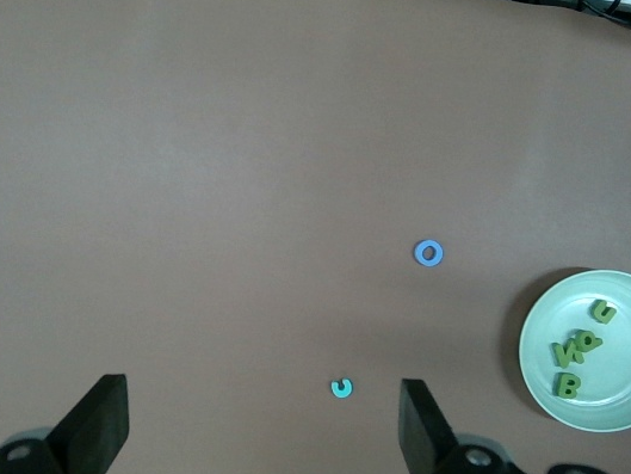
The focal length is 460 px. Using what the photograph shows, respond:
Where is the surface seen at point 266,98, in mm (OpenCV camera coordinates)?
(-62, -176, 581)

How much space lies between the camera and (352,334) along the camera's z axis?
59.6cm

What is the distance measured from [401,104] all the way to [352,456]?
45.5cm

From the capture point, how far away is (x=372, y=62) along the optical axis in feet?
1.91

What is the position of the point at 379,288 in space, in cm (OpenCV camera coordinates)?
(8.1, 6.5, 59.4)

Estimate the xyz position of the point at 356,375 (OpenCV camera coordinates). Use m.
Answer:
(0.051, 0.177, 0.598)

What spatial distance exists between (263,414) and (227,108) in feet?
1.30

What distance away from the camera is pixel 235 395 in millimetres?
596

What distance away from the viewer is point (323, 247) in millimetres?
590

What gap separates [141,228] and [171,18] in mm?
272

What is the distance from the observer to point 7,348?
58.7cm

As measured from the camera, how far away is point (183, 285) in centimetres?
58.9

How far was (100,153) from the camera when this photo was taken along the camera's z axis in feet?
1.90

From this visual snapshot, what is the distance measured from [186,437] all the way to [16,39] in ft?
1.84

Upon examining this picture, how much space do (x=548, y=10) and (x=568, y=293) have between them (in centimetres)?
35.5

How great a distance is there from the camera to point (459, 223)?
59.2 centimetres

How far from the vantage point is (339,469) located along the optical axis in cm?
60.3

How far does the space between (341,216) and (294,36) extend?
0.776 feet
